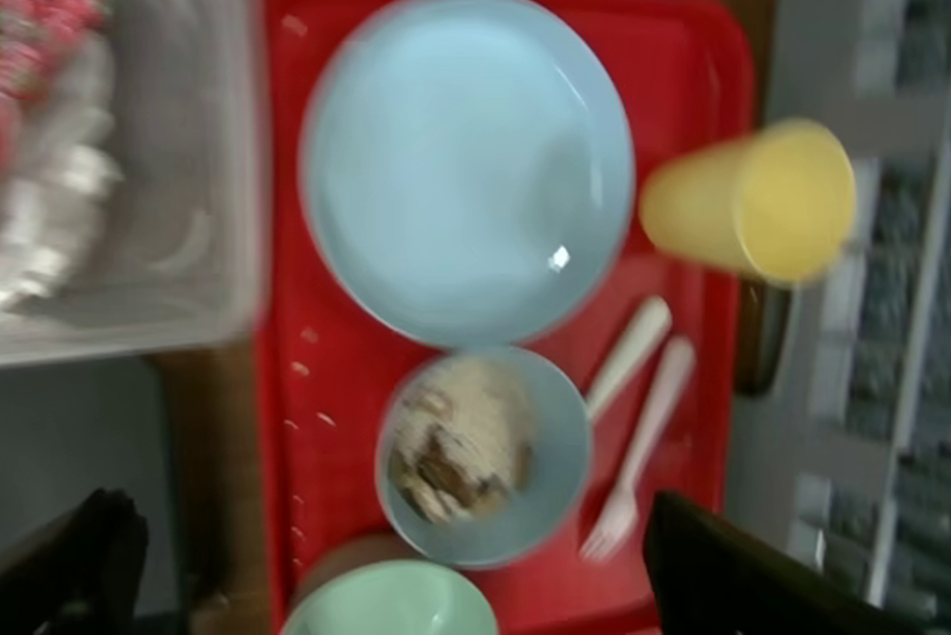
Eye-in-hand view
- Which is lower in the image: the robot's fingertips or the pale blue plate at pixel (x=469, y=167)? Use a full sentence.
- In the image, the robot's fingertips appear lower than the pale blue plate at pixel (x=469, y=167).
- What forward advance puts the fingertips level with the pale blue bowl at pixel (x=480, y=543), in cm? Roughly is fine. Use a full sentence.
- The approach-axis offset between the TCP and the pale blue bowl at pixel (x=480, y=543) is 16 cm.
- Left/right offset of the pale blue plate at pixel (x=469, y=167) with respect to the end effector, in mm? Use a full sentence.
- I need to move sideways to line up with the pale blue plate at pixel (x=469, y=167), and the move is 40 mm right.
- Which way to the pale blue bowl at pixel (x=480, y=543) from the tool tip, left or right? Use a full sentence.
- Relative to my fingers, the pale blue bowl at pixel (x=480, y=543) is on my right.
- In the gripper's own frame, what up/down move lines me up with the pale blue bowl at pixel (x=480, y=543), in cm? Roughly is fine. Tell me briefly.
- It's 18 cm down.
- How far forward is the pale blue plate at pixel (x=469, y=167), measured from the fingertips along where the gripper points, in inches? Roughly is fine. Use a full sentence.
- Looking down the gripper's axis, the fingertips are behind the pale blue plate at pixel (x=469, y=167) by 10 in.
